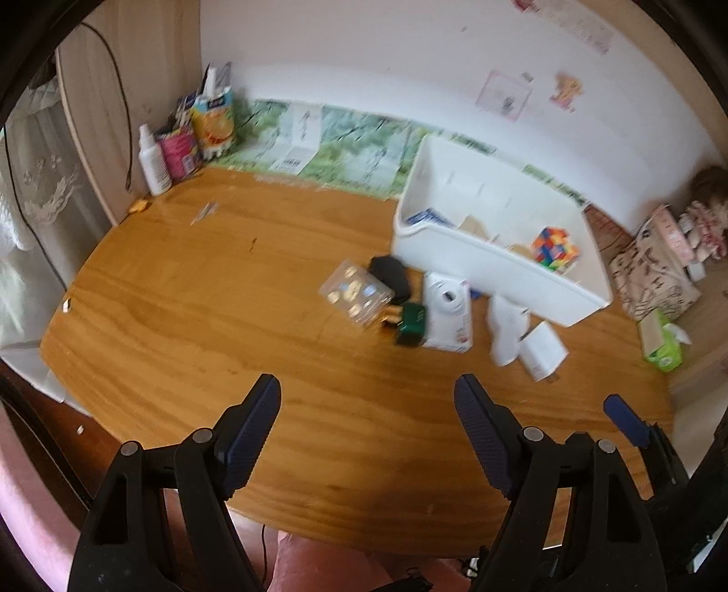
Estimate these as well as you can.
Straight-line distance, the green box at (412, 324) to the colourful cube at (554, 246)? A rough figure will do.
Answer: 28 cm
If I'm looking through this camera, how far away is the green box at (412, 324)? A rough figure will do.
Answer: 26 cm
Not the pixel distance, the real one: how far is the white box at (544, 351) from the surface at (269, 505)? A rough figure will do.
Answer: 33 cm
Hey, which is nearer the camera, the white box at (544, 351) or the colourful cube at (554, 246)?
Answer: The white box
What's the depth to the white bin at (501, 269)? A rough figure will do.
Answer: 29 cm
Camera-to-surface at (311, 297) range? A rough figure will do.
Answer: 31 cm
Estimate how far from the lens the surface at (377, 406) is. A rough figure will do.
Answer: 25 cm
